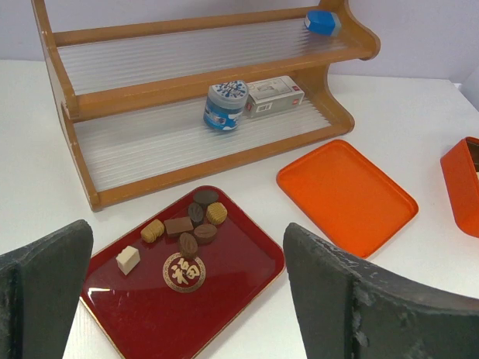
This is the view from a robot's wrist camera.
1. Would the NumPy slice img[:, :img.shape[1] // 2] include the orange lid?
No.
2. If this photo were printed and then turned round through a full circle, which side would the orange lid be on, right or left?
Right.
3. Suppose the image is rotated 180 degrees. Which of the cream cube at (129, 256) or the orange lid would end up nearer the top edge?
The cream cube.
